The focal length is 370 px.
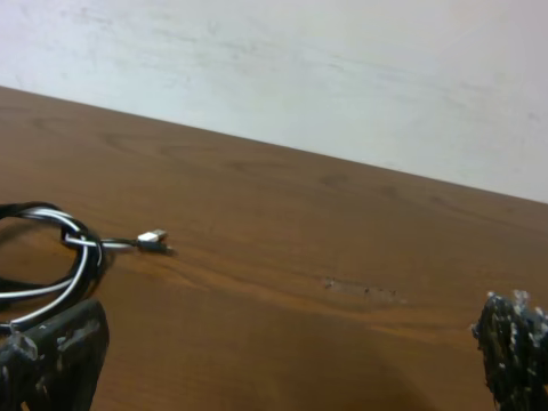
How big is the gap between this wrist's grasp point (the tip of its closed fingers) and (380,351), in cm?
23.2

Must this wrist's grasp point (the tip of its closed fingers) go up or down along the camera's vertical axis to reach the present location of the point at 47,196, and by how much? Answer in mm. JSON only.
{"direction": "up", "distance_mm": 44}

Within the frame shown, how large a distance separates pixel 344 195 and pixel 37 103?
52.3 cm

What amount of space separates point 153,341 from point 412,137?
46.8 centimetres

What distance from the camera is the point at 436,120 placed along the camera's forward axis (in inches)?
21.52

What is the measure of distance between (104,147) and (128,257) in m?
0.238

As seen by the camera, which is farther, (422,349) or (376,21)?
(376,21)

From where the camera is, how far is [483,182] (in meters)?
0.583

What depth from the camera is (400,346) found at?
11.88 inches

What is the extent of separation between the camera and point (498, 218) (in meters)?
0.507

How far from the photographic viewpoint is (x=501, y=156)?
21.97 inches

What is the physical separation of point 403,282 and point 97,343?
32.9 cm

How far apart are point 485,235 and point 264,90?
374mm

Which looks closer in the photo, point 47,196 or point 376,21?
point 47,196

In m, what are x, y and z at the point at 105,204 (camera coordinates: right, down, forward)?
(-0.184, -0.001, 0.411)

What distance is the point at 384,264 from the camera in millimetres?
389

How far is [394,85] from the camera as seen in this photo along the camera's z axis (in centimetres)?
53.3

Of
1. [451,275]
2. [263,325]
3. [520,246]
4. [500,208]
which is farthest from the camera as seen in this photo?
[500,208]

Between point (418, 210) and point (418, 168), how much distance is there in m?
0.123

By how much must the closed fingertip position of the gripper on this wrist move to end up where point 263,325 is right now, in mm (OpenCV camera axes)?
(-11, 63, 206)

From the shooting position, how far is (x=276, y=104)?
1.894ft

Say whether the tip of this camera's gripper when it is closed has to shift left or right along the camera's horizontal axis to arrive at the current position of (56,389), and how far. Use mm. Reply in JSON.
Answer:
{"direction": "left", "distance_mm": 50}

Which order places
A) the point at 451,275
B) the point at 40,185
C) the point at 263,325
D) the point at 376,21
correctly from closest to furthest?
1. the point at 263,325
2. the point at 451,275
3. the point at 40,185
4. the point at 376,21

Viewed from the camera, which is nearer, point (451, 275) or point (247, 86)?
point (451, 275)

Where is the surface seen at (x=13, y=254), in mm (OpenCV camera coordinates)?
(-229, 43, 331)

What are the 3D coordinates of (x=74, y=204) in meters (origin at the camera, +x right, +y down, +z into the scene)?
(-0.214, -0.001, 0.404)

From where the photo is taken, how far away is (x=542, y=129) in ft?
1.733
